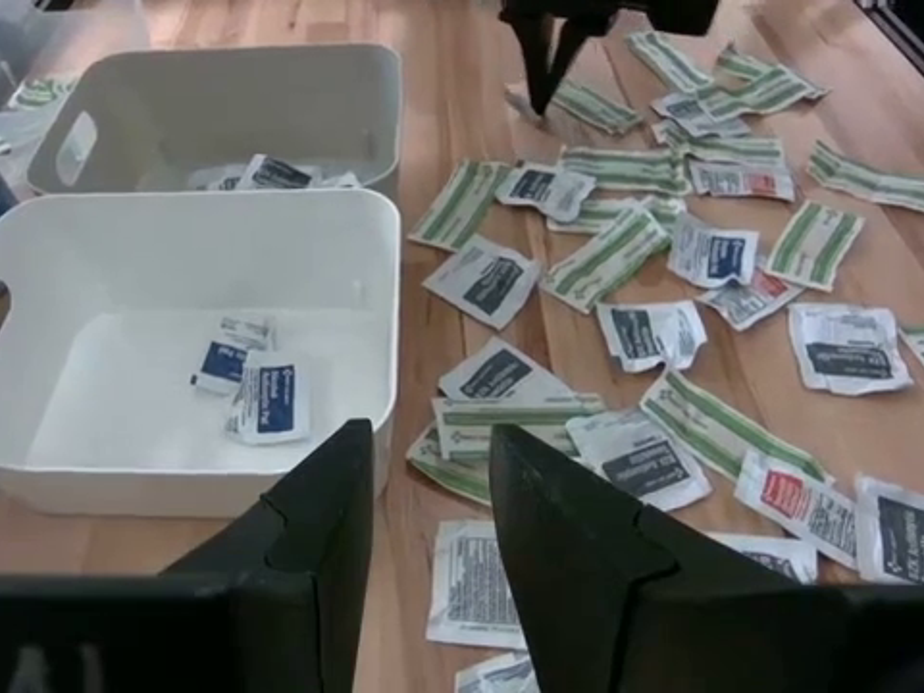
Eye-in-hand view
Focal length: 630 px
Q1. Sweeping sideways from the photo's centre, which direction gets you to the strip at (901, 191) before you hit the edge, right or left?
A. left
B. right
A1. B

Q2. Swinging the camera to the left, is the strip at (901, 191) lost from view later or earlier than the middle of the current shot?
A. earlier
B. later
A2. A

